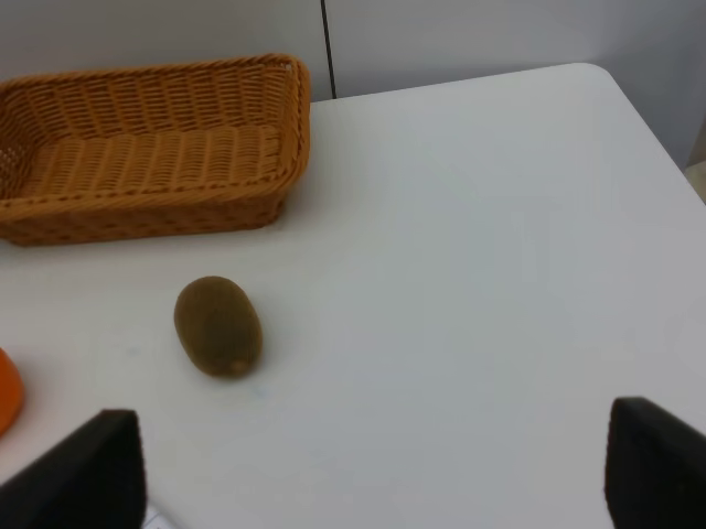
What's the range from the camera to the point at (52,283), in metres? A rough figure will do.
Maybe 0.53 m.
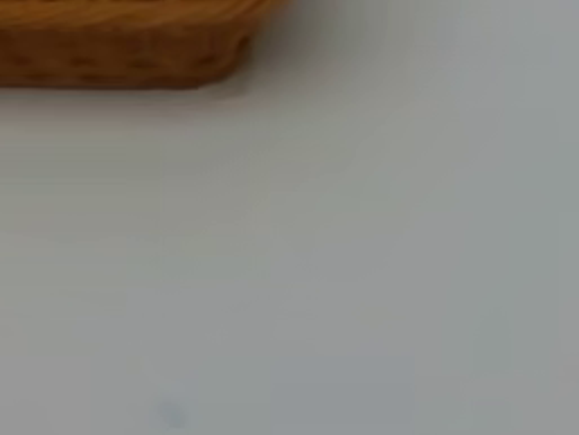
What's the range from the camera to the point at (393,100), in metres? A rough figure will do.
Maybe 0.55 m.
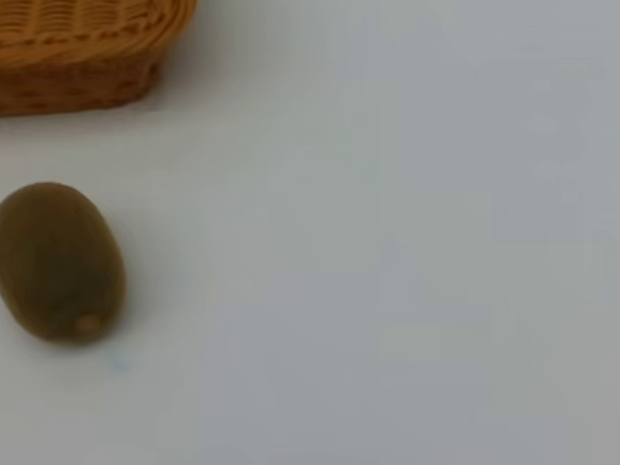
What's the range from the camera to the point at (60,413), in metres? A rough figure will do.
Maybe 0.43 m.
